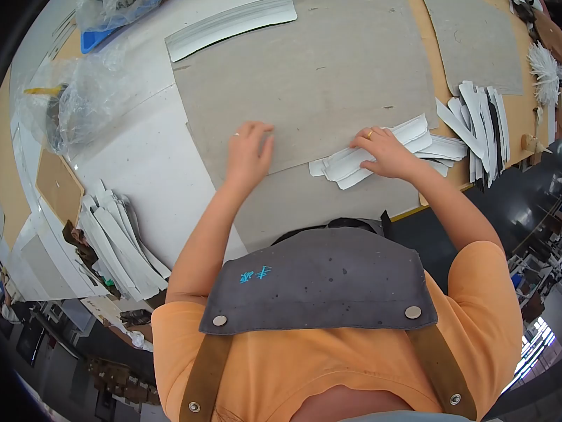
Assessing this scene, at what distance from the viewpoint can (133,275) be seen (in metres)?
0.477

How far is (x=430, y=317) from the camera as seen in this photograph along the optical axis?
0.429ft

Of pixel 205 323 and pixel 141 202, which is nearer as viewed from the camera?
pixel 205 323

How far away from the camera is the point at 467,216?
0.241 m

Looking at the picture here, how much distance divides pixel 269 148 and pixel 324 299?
0.253 metres

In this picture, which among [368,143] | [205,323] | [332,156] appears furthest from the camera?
[332,156]

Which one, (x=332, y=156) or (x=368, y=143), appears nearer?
(x=368, y=143)

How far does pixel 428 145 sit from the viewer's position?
398 mm

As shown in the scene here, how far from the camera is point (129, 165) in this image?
0.402 m

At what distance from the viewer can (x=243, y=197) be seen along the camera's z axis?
33.4 cm

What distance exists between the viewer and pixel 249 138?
329 millimetres

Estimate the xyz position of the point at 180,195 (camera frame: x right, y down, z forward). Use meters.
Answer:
(-0.229, -0.034, 0.452)

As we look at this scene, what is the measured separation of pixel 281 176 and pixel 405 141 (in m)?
0.284

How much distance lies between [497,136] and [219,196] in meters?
0.763

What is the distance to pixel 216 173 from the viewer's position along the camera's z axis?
435 mm

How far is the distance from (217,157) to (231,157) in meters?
0.096

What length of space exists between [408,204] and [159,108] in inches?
24.25

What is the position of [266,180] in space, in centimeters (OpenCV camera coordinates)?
(-3.2, -6.5, 45.4)

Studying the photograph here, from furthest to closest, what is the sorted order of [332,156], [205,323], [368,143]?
[332,156]
[368,143]
[205,323]

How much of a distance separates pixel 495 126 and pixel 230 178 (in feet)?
2.360

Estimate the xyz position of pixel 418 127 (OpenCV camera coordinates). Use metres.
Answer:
(0.306, -0.188, 0.388)

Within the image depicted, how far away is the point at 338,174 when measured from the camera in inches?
17.30
